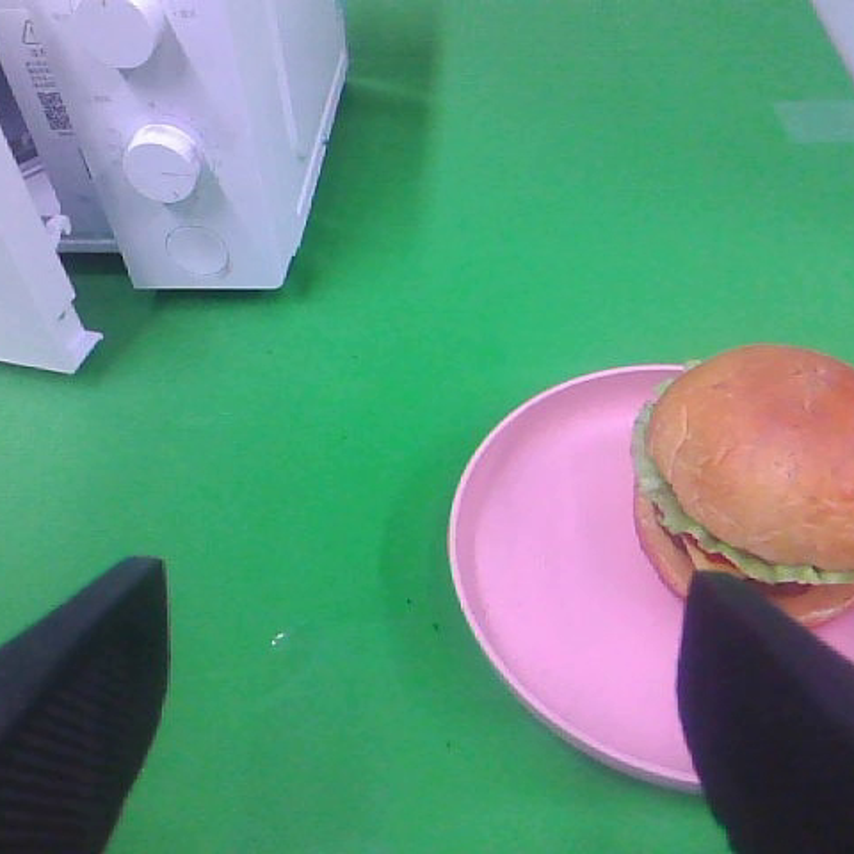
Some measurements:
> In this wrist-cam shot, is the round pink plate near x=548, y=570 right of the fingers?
yes
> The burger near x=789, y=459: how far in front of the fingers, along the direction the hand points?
0.19 m
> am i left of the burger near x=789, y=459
yes
